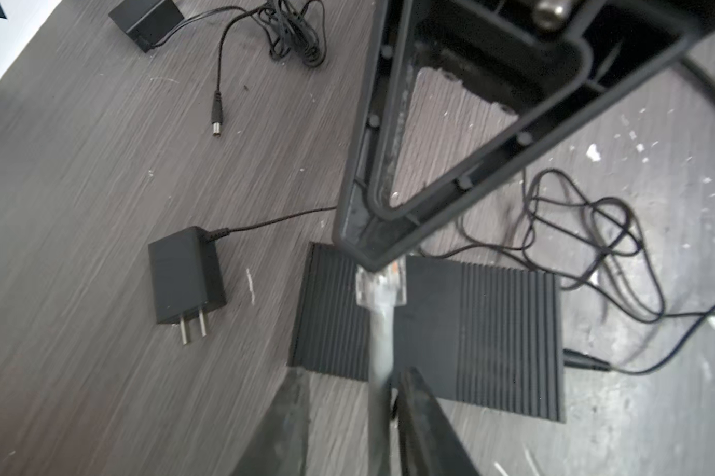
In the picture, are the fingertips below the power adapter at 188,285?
Yes.
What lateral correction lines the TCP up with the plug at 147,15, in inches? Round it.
7 in left to line up with the plug at 147,15.
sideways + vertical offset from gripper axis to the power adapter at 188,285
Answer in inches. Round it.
To center the power adapter at 188,285 on the tool axis, the gripper moves 4 in left and 2 in down.
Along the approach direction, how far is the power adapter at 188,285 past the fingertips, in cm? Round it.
Around 11 cm to go.
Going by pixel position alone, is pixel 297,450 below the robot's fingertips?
Yes.
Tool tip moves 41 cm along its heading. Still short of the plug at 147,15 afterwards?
no
